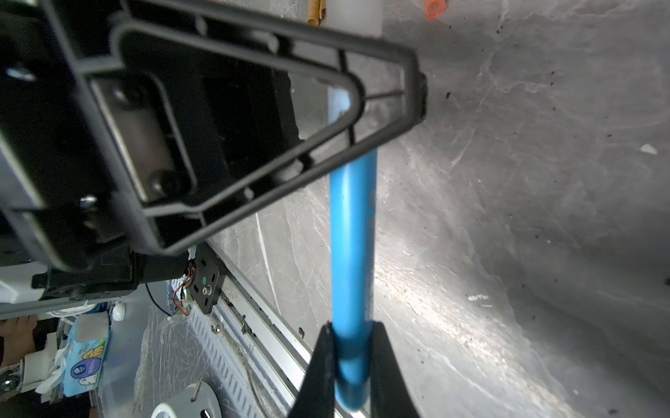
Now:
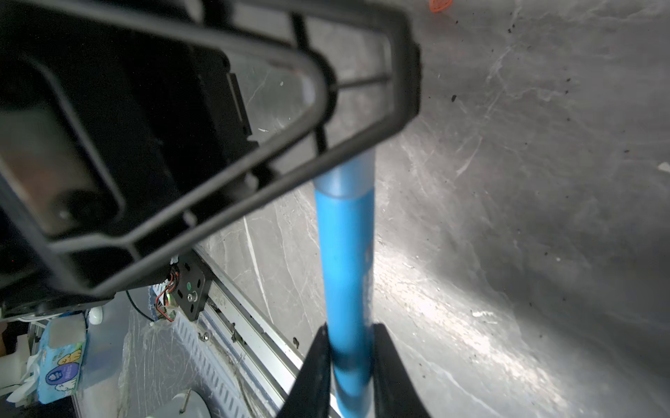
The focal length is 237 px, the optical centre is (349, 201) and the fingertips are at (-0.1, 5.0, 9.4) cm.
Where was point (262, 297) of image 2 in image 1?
[271, 290]
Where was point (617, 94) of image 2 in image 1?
[599, 83]
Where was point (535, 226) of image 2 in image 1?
[526, 210]
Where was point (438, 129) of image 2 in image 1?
[433, 123]
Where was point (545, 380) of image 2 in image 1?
[539, 361]
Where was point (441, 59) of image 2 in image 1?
[436, 60]
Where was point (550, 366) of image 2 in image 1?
[544, 347]
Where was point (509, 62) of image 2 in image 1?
[498, 60]
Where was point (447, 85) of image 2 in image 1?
[442, 84]
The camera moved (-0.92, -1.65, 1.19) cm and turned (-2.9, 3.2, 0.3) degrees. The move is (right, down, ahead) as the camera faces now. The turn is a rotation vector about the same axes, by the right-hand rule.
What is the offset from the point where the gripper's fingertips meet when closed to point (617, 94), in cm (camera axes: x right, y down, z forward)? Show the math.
Match in image 1: (599, 83)
Lens distortion: small
Corrected for the turn = (599, 83) rotated by (2.9, -3.2, -0.3) degrees = (578, 73)
Shift in x = 578 - 617 = -39 px
Pixels from centre = 578 - 349 = 229 px
Depth = (focal length · move right - pixels from centre · move ahead) / shift = (237 · (-0.92) - 229 · 1.19) / (-39) = (-218.04 - 272.51) / (-39) = -490.55 / (-39) = 12.6 cm
Right of the camera ≈ 14.4 cm
Down from the camera ≈ -5.4 cm
Offset = (right, down, depth) - fingertips = (14.4, -5.4, 12.6) - (-0.1, 5.0, 9.4) = (14.5, -10.4, 3.2) cm
Between the fingers? no
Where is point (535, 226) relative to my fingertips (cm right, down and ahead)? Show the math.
Match in image 1: (526, 210)
Lens distortion: small
Corrected for the turn = (526, 210) rotated by (2.9, -3.2, -0.3) degrees = (506, 197)
Shift in x = 506 - 535 = -29 px
Pixels from centre = 506 - 349 = 157 px
Depth = (focal length · move right - pixels from centre · move ahead) / shift = (237 · (-0.92) - 157 · 1.19) / (-29) = (-218.04 - 186.83) / (-29) = -404.87 / (-29) = 14.0 cm
Right of the camera = (x - centre x) · depth / focal length = (535 - 349) · 14.0 / 237 = 11.0 cm
Down from the camera = (y - centre y) · depth / focal length = (226 - 201) · 14.0 / 237 = 1.5 cm
Offset = (right, down, depth) - fingertips = (11.0, 1.5, 14.0) - (-0.1, 5.0, 9.4) = (11.1, -3.5, 4.6) cm
Between the fingers? no
